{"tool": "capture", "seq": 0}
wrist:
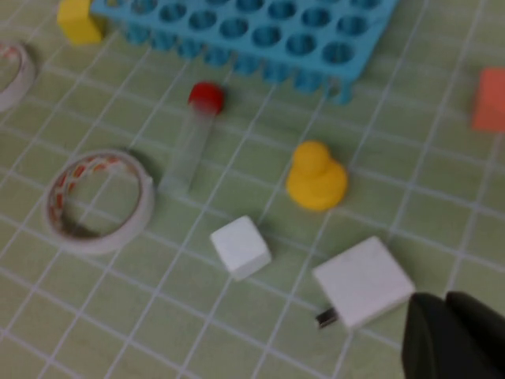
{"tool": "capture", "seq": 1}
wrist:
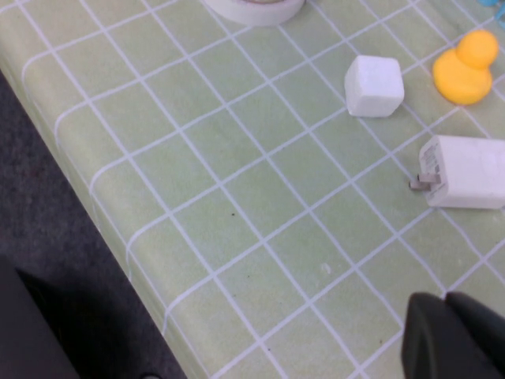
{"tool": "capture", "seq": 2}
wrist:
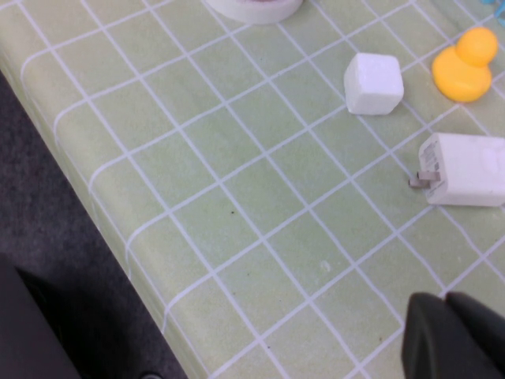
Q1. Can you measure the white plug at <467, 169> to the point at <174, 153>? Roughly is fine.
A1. Roughly 0.20 m

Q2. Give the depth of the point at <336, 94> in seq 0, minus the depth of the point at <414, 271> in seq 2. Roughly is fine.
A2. 0.11 m

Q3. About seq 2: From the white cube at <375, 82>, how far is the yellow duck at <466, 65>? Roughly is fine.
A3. Roughly 0.08 m

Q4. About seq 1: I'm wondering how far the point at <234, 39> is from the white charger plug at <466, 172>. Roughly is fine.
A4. Roughly 0.19 m

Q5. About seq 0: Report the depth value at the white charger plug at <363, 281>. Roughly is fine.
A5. Roughly 0.32 m

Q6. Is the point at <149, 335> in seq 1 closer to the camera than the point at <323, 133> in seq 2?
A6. No

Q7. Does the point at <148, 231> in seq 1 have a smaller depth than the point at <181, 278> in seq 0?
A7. Yes

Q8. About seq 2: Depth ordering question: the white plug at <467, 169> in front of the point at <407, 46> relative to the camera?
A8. Yes

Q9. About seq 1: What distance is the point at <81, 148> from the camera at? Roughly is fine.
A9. Roughly 0.31 m

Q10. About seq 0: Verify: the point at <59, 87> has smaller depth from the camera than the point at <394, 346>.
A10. No

